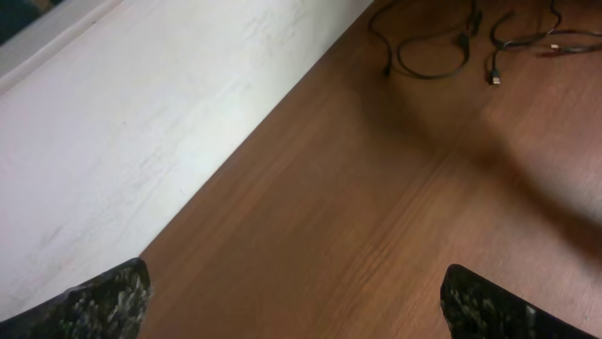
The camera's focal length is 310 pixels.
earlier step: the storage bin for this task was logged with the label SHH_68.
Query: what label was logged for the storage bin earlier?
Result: the storage bin was logged as SHH_68.
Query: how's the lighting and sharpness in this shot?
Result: dim and a bit soft
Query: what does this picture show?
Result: a gripper's view of a brown wood-look surface beside a white wall or panel, with a few black cables lying at the top right.
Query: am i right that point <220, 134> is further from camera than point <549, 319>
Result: Yes.
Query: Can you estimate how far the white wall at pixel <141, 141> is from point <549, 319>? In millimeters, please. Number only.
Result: 602
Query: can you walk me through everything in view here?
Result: a brown wood-look surface fills most of the view, with a plain white wall or panel running diagonally along the left. some thin black cables lie near the top right, and a soft shadow falls across the right side. two dark, speckled gripper fingers poke in at the bottom corners.
